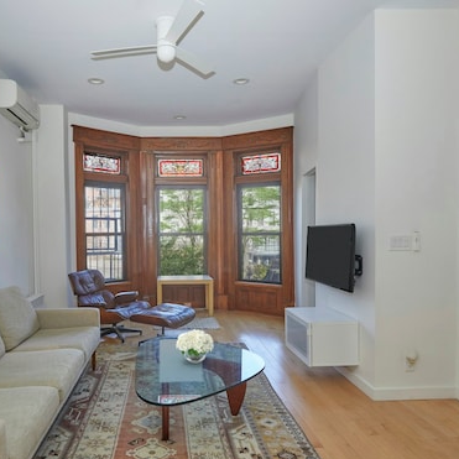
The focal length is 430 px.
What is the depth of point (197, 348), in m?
3.023
